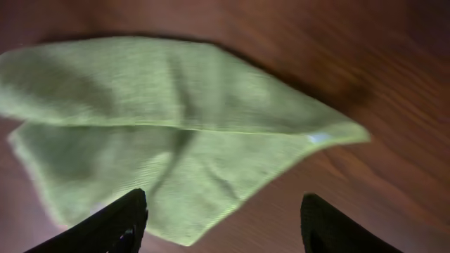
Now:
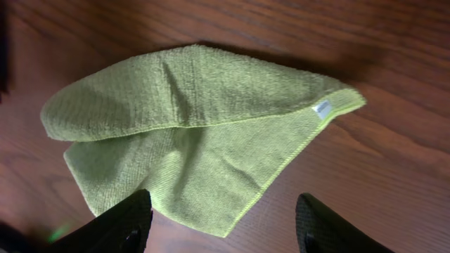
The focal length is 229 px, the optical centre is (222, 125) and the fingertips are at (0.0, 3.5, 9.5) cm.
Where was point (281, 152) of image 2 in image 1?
[267, 166]
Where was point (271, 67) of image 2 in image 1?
[282, 86]
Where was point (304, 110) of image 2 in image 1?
[305, 133]
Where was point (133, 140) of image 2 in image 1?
[114, 133]
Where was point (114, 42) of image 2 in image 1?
[105, 14]
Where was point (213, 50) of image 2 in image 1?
[229, 55]
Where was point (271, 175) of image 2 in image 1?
[251, 187]
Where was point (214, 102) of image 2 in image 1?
[221, 108]
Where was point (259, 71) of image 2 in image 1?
[271, 87]
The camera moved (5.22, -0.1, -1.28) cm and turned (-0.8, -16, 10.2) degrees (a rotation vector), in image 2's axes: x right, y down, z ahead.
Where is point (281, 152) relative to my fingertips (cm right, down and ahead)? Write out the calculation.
Same point in image 1: (267, 166)
Lens distortion: small
Without the rotation = (267, 166) rotated by (0.8, 16, -10.2) degrees = (346, 151)
Shift in x = 346 - 281 = 65 px
Pixels from centre = 346 - 222 = 124 px
Depth = (focal length × move right - pixels from centre × move ahead) / shift = (229 × 5.22 - 124 × (-1.28)) / 65 = (1195.38 - (-158.72)) / 65 = 1354.1 / 65 = 20.8 cm
Right of the camera = (x - centre x) × depth / focal length = (281 - 222) × 20.8 / 229 = 5.4 cm
Down from the camera = (y - centre y) × depth / focal length = (152 - 125) × 20.8 / 229 = 2.5 cm
From the fingertips = (right, down, depth) - fingertips = (5.4, 2.5, 20.8) - (0.0, 3.5, 9.5) = (5.4, -1.0, 11.3) cm
Is that point where the fingertips would close? no
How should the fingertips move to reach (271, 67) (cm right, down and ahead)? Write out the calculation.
Same point in image 1: (282, 86)
Lens distortion: small
Without the rotation = (282, 86) rotated by (0.8, 16, -10.2) degrees = (348, 60)
Shift in x = 348 - 271 = 77 px
Pixels from centre = 348 - 222 = 126 px
Depth = (focal length × move right - pixels from centre × move ahead) / shift = (229 × 5.22 - 126 × (-1.28)) / 77 = (1195.38 - (-161.28)) / 77 = 1356.66 / 77 = 17.6 cm
Right of the camera = (x - centre x) × depth / focal length = (271 - 222) × 17.6 / 229 = 3.8 cm
Down from the camera = (y - centre y) × depth / focal length = (67 - 125) × 17.6 / 229 = -4.5 cm
From the fingertips = (right, down, depth) - fingertips = (3.8, -4.5, 17.6) - (0.0, 3.5, 9.5) = (3.8, -8.0, 8.1) cm
Is that point where the fingertips would close? no
